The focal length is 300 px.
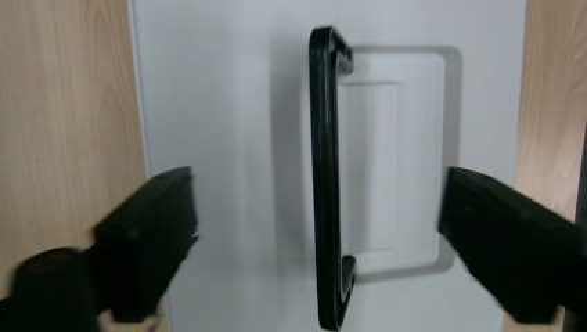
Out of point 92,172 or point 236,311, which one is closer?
point 236,311

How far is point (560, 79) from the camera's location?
0.31m

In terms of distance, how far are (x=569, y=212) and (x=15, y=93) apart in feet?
1.80

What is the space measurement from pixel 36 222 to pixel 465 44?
335 millimetres

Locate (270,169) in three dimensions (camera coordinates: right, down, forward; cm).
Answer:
(-1.0, 0.2, 13.1)

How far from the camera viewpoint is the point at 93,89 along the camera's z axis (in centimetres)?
24.7

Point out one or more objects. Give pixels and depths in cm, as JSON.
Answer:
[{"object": "smooth matte white lid", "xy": [229, 139], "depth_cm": 12.6}]

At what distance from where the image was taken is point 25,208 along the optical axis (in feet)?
0.83

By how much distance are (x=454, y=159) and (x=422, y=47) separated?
5.6cm

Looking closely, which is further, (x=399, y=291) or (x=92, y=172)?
(x=92, y=172)

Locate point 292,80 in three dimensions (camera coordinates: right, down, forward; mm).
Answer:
(0, -36, 126)

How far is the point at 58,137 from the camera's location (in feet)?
0.82

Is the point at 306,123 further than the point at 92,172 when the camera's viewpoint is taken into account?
No

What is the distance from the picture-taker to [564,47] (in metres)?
0.30

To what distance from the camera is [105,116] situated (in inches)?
9.92

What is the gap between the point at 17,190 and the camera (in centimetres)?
25.1

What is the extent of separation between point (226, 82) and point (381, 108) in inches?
2.73

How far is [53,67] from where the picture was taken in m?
0.24
